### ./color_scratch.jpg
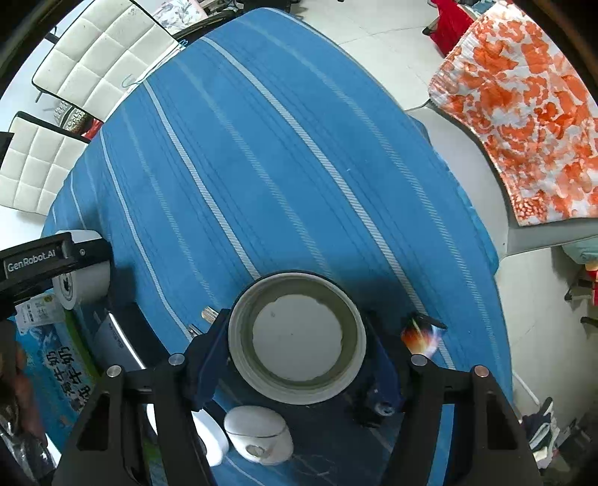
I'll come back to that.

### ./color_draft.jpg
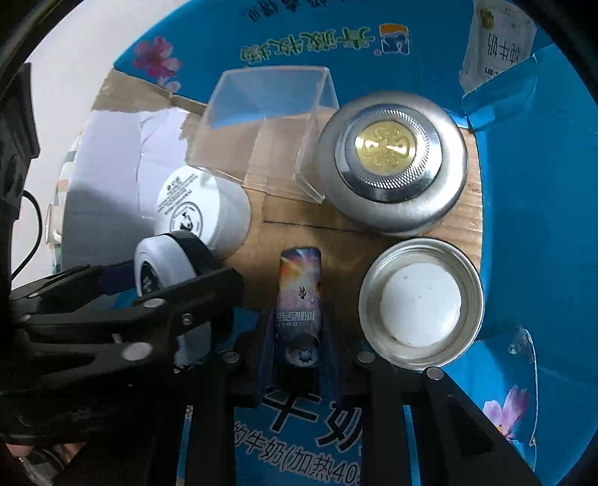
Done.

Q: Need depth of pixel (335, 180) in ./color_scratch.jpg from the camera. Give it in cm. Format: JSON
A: {"estimate_cm": 12.2}
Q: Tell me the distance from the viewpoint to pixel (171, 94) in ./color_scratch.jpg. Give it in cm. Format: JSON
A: {"estimate_cm": 13.5}
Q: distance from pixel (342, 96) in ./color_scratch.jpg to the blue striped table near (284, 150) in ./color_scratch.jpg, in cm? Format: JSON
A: {"estimate_cm": 5.3}
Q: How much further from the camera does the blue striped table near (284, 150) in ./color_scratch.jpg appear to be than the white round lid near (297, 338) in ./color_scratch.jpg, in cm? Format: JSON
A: {"estimate_cm": 2.6}
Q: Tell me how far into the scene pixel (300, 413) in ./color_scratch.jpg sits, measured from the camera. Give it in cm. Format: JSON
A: {"estimate_cm": 13.1}
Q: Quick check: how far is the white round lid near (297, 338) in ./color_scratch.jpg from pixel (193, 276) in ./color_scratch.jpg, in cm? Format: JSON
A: {"estimate_cm": 8.0}
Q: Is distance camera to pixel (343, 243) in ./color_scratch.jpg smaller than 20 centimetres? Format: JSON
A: {"estimate": true}
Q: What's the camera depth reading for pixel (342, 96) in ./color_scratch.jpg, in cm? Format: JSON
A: {"estimate_cm": 11.9}
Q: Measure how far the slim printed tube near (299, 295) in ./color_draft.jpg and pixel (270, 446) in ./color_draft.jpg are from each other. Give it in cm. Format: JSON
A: {"estimate_cm": 7.9}
